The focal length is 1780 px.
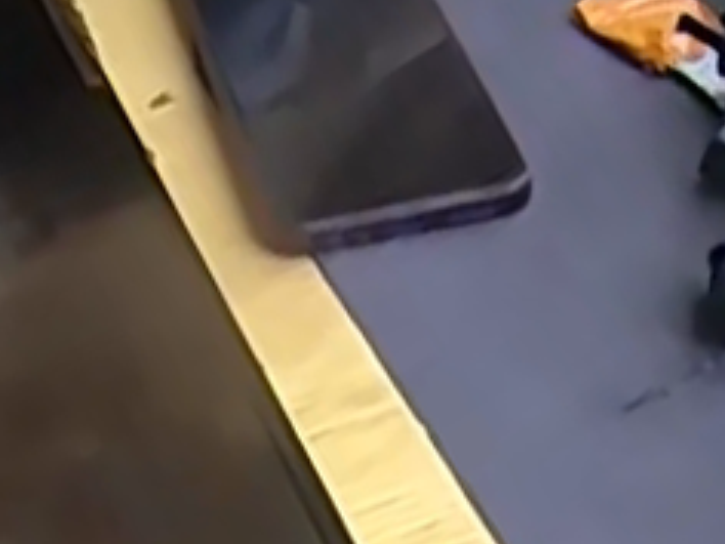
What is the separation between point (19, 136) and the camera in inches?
27.12

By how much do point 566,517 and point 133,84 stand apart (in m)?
0.224

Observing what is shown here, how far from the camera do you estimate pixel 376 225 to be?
495 millimetres

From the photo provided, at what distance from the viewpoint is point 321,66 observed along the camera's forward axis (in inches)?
31.76

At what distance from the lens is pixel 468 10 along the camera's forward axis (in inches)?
23.41

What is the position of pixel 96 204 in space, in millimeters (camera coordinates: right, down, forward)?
(-97, -25, 658)

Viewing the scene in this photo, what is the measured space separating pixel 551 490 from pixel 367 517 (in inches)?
1.76

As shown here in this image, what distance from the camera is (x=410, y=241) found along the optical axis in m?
0.497

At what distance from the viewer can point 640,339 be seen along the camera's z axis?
1.526ft

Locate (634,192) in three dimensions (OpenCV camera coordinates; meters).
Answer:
(0.079, -0.023, 0.514)

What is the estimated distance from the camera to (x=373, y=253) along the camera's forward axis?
0.495 metres

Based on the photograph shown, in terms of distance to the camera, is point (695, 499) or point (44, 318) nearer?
point (695, 499)

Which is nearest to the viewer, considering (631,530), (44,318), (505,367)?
(631,530)

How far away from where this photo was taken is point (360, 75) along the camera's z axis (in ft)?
2.723

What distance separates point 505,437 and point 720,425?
0.055 meters

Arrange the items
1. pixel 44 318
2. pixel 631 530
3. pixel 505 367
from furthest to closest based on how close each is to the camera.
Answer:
pixel 44 318
pixel 505 367
pixel 631 530

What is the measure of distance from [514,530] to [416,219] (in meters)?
0.109

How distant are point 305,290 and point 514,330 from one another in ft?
0.192

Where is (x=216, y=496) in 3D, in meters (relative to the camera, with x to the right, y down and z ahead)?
(-0.062, 0.096, 0.769)

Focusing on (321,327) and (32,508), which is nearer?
(321,327)

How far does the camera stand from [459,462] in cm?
44.2

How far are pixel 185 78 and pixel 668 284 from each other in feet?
0.593

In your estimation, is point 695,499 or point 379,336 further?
point 379,336
